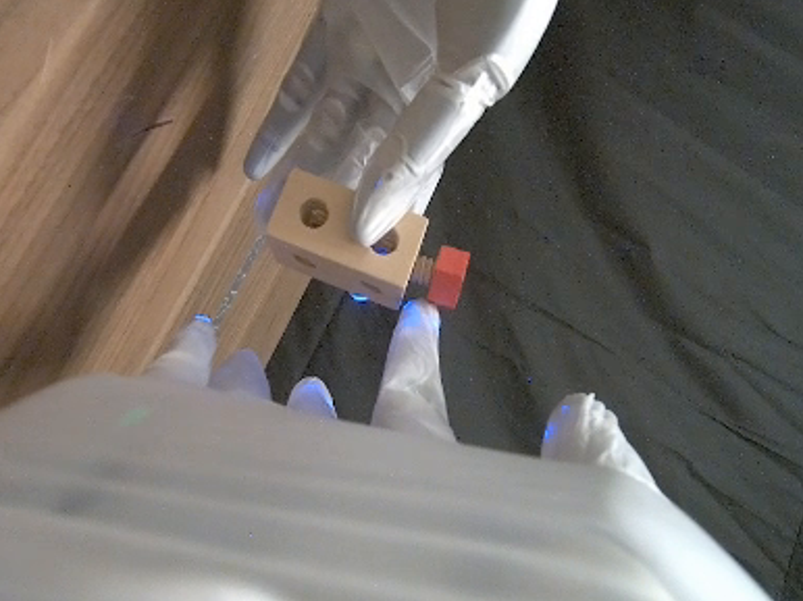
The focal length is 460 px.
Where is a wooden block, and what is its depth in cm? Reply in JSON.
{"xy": [315, 246], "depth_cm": 18.4}
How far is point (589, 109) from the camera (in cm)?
76.8
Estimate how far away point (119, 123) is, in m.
0.203
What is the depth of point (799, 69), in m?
0.807
